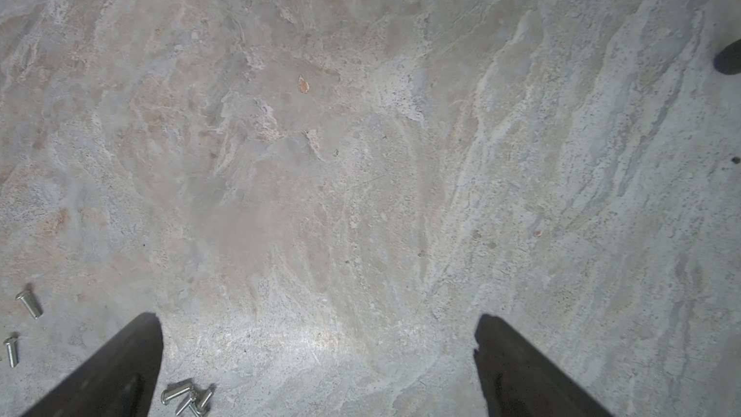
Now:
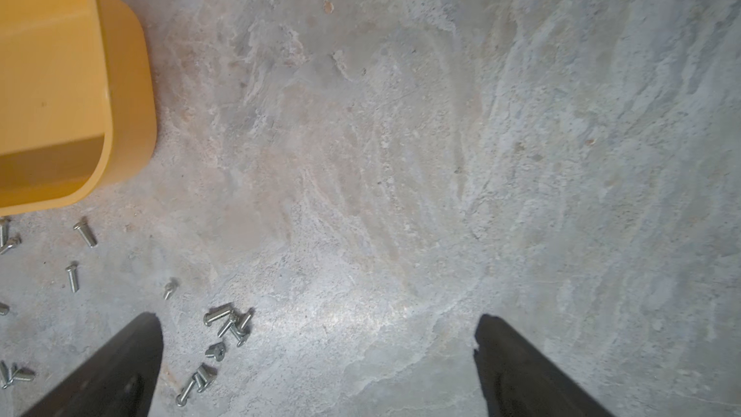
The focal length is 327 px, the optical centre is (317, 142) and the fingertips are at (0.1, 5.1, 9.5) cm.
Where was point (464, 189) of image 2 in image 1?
[426, 272]
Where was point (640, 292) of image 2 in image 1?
[575, 371]
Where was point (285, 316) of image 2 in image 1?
[248, 392]
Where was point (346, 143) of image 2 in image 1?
[316, 221]
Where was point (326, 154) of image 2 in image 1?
[296, 231]
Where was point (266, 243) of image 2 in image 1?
[231, 317]
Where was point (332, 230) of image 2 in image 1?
[299, 306]
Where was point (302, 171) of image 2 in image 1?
[271, 247]
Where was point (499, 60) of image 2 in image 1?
[462, 152]
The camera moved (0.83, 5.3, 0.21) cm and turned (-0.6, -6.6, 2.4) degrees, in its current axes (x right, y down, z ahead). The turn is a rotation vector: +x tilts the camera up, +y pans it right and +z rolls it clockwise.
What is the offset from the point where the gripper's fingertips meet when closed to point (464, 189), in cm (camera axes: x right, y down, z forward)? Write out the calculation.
In image 1: (426, 272)
Lens distortion: small, but non-square pixels can throw off triangulation
Depth by eye ≈ 23.6 cm
Right of the camera ≈ 10.7 cm
Down from the camera ≈ 3.2 cm
Offset = (right, down, depth) - fingertips = (10.7, 3.2, 23.6) - (0.1, 5.1, 9.5) = (10.6, -1.9, 14.1) cm
Between the fingers? no
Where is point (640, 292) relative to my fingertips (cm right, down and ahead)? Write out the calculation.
In image 1: (575, 371)
Lens distortion: small, but non-square pixels can throw off triangulation
Depth by eye ≈ 21.8 cm
Right of the camera ≈ 21.7 cm
Down from the camera ≈ 9.3 cm
Offset = (right, down, depth) - fingertips = (21.7, 9.3, 21.8) - (0.1, 5.1, 9.5) = (21.6, 4.2, 12.3) cm
Between the fingers? no
